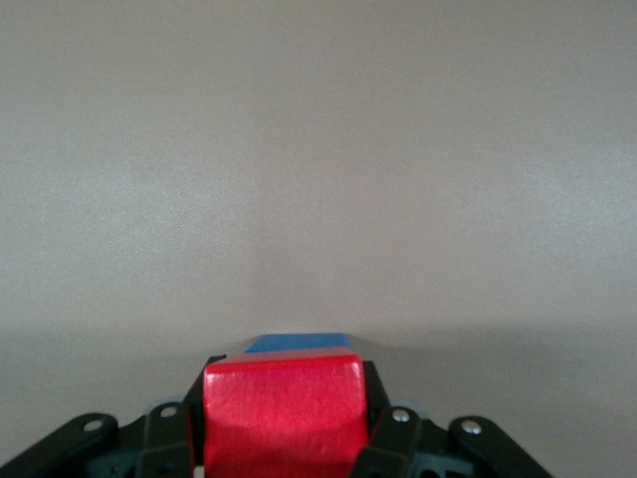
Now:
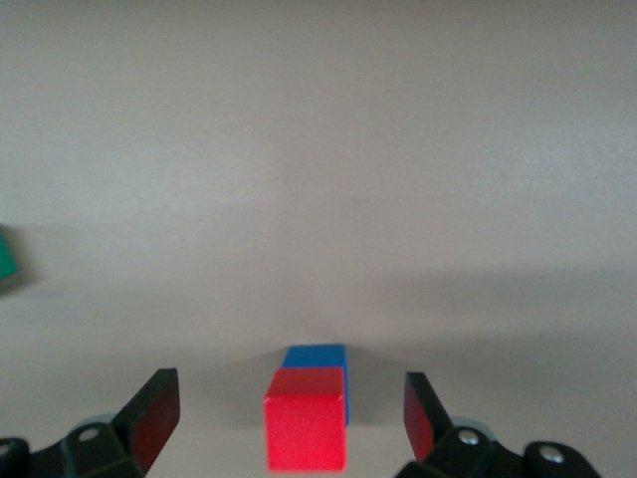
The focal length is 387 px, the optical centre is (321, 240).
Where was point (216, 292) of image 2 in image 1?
[157, 249]
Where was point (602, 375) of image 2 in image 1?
out of view
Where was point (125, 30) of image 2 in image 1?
out of view
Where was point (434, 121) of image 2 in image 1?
[480, 19]
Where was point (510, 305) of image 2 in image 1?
[595, 279]
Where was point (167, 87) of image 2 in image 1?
out of view
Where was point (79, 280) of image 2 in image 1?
out of view
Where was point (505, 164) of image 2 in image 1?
[580, 79]
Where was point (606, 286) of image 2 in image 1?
out of view
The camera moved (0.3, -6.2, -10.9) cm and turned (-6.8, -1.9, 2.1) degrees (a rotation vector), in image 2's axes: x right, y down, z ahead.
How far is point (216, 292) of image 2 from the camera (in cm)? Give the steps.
Match in image 1: (157, 249)
Lens distortion: small
With the camera's turn undone = (157, 249) rotated by (6.8, 1.9, -2.1) degrees = (171, 209)
Shift in y = 209 - 292 = -83 px
Pixels from centre = 209 - 240 = -31 px
Depth = (focal length * move down - pixels from centre * move ahead) / shift = (387 * (-6.2) - (-31) * (-10.9)) / (-83) = (-2399.4 - 337.9) / (-83) = -2737.3 / (-83) = 33.0 cm
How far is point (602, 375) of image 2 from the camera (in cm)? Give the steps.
Match in image 1: out of view, so can't triangulate
Depth ~ 31.5 cm
